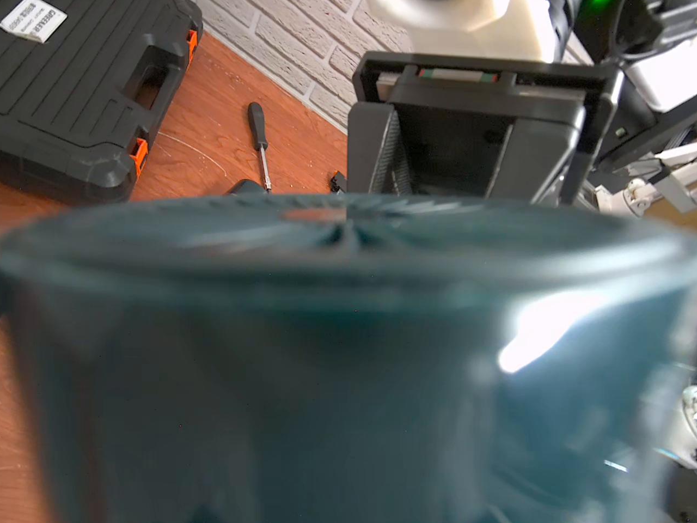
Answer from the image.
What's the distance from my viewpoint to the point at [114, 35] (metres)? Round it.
0.46 metres
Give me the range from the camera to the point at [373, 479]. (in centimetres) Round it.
6 centimetres
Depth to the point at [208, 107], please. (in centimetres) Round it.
59 centimetres
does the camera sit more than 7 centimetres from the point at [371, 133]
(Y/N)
Y
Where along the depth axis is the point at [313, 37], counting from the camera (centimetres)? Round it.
68 centimetres
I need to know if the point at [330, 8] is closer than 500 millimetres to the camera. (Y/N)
N
